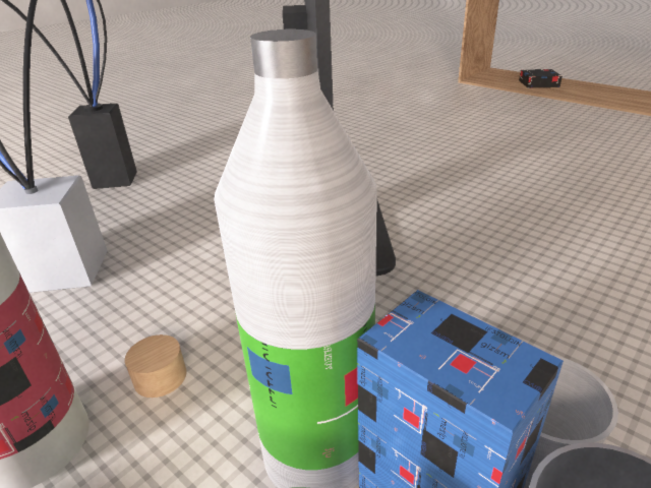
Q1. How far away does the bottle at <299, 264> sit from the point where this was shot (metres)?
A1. 0.242m.

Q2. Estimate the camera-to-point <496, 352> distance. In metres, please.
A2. 0.264m.

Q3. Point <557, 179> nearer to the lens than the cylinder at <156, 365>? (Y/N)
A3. N.

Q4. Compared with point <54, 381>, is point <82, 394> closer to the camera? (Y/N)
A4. N.

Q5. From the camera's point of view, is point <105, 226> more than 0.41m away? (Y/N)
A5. Y.

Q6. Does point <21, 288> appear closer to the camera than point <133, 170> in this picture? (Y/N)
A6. Y.

